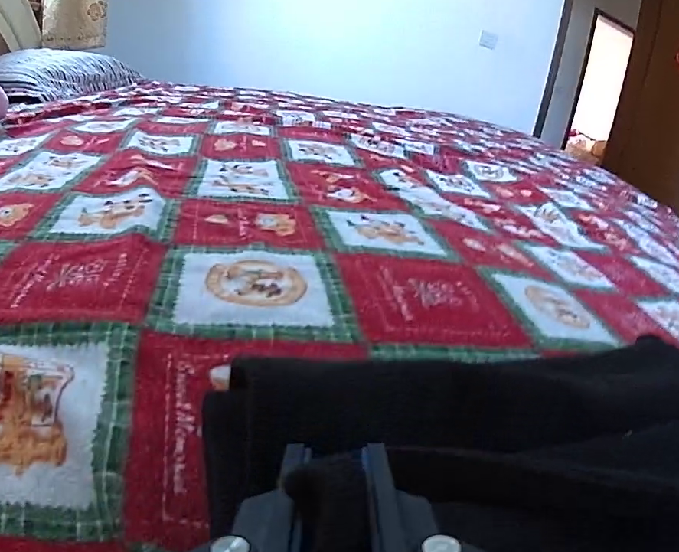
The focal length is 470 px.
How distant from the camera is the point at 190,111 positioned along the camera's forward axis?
75.2 cm

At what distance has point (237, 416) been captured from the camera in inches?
5.75

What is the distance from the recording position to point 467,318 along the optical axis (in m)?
0.243

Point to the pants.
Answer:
(575, 431)

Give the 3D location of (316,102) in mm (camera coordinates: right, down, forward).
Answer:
(-59, -463, 1191)

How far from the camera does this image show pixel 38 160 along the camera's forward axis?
0.401m

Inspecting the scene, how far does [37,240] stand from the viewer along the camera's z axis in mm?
240

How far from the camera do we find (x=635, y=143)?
2632 mm

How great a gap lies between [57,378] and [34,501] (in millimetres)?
51

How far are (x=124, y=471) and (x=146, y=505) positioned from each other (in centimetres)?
1.4

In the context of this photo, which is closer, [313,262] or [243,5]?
[313,262]

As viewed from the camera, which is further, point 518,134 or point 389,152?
point 518,134

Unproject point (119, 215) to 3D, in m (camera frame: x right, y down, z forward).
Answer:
(-0.146, -0.044, 0.288)

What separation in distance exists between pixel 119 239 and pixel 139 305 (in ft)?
0.249

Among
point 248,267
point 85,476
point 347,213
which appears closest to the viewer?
point 85,476

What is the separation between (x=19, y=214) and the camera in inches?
10.61

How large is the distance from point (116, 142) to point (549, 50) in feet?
8.711

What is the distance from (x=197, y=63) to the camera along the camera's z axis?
208.8 centimetres
